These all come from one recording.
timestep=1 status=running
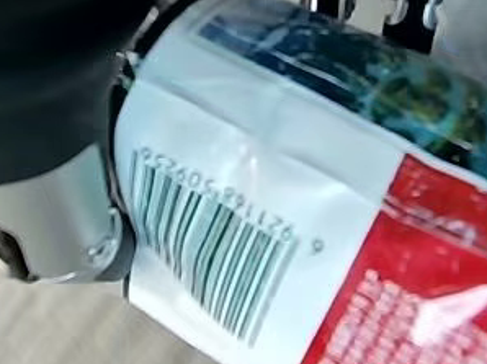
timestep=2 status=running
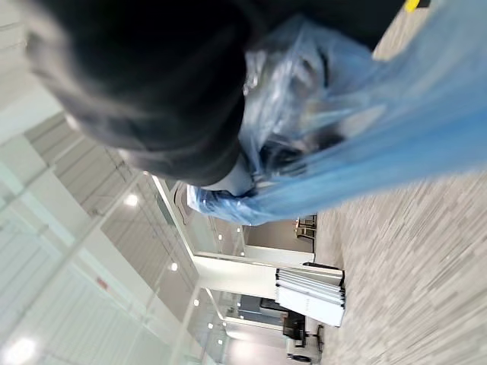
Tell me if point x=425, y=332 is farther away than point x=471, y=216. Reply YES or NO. YES
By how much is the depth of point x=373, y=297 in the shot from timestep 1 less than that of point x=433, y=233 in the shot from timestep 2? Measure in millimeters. 1153 millimeters
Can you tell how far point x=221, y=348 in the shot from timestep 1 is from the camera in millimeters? 87 millimeters
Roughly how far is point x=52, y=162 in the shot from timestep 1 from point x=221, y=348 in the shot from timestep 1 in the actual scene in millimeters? 41 millimeters
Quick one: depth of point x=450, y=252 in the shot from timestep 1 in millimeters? 72 millimeters
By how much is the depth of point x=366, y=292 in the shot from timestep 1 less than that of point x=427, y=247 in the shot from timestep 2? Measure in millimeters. 1189 millimeters
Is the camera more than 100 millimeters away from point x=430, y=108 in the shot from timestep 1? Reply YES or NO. NO
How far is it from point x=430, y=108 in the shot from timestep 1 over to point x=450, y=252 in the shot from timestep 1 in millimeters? 24 millimeters
